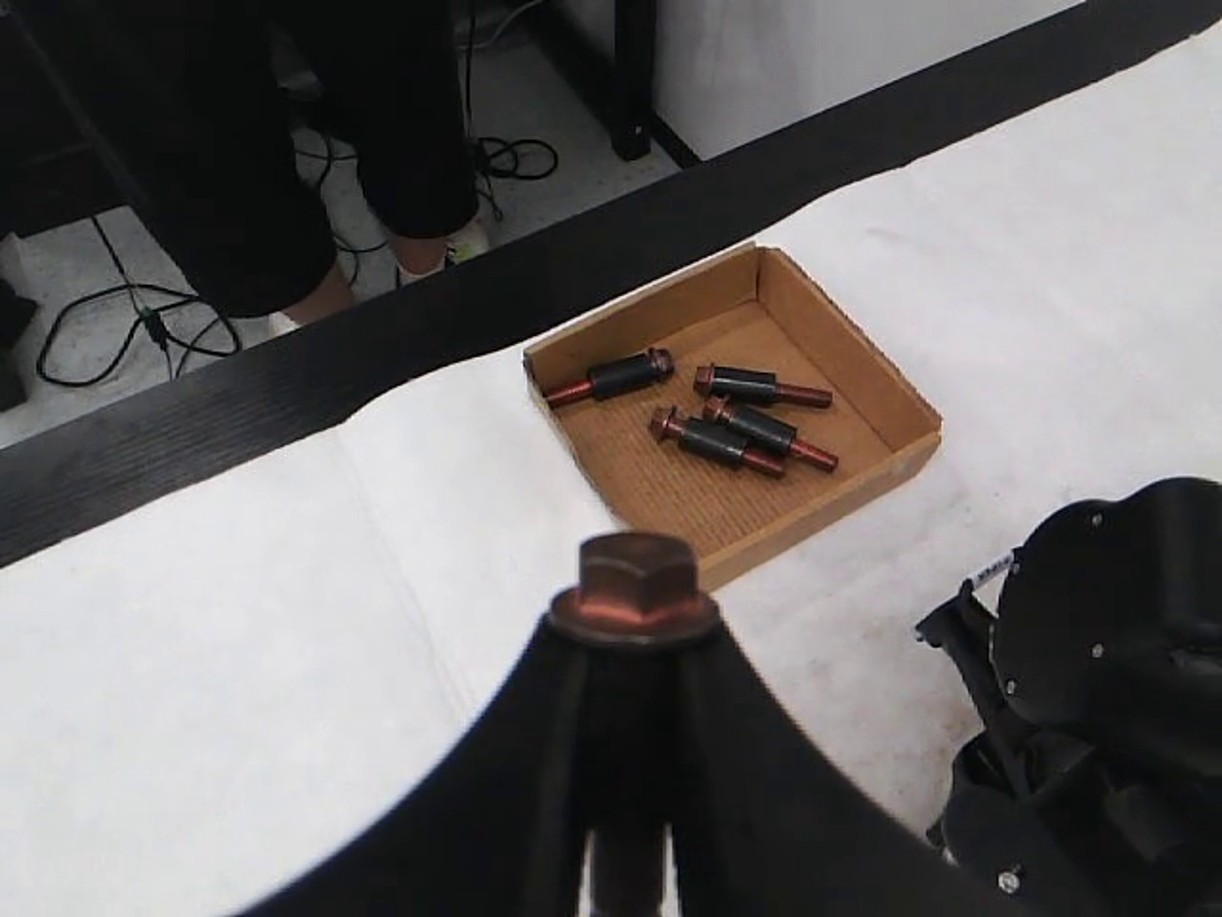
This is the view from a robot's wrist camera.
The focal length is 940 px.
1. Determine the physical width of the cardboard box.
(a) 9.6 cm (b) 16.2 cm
(b)
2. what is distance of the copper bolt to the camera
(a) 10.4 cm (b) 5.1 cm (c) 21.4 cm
(a)
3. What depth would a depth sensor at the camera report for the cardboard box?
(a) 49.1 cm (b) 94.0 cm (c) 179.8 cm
(a)
